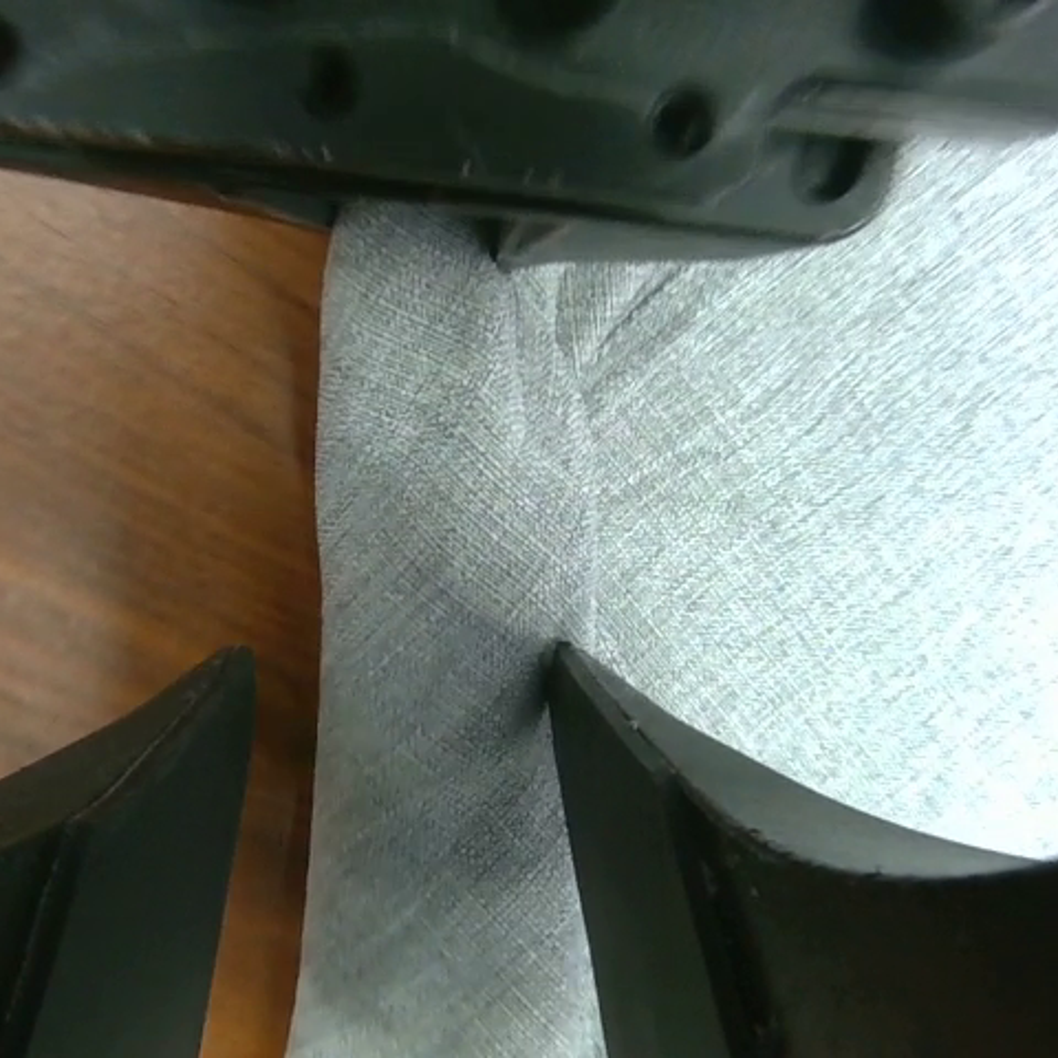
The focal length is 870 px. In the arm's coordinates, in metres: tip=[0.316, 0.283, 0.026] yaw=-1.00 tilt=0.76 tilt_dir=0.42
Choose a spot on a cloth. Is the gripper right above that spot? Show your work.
Cloth: at (787, 483)
Where the gripper would land: (395, 643)
Error right in the image ≈ 0.078 m
Error up in the image ≈ 0.027 m
Image right, in the arm's axes = (cos(yaw), sin(yaw)) = (cos(-1.00), sin(-1.00)) = (0.540, -0.841)
Image up, in the arm's axes = (-sin(yaw), cos(yaw)) = (0.841, 0.540)
Move = error right × image right + error up × image up = 0.078 × (0.540, -0.841) + 0.027 × (0.841, 0.540) = (0.065, -0.051) m
New position = tip + move = (0.316, 0.283) + (0.065, -0.051) = (0.381, 0.232) m
Length of the move = √(0.065² + (-0.051)²) = 0.083 m
Lined up (within 0.02 m)? 0.083 ≥ 0.02, so no
